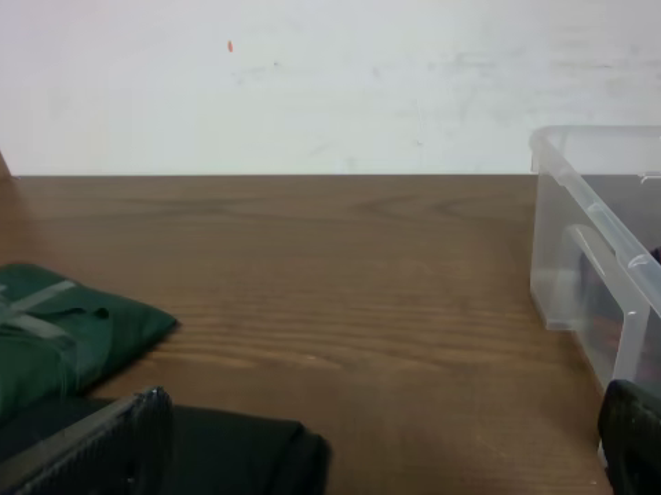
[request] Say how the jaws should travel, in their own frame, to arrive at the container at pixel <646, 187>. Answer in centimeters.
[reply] right by 21.0 centimeters; down by 3.7 centimeters; forward by 26.2 centimeters
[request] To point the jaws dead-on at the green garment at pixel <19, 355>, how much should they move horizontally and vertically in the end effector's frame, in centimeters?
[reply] left by 22.1 centimeters; down by 10.9 centimeters
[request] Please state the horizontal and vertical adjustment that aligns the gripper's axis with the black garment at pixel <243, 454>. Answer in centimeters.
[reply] left by 6.5 centimeters; down by 11.6 centimeters
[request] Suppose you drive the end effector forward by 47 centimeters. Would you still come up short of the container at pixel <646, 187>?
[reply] no
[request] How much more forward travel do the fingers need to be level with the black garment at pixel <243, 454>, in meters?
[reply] 0.081 meters
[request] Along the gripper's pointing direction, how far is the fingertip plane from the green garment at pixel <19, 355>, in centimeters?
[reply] 14.6 centimeters
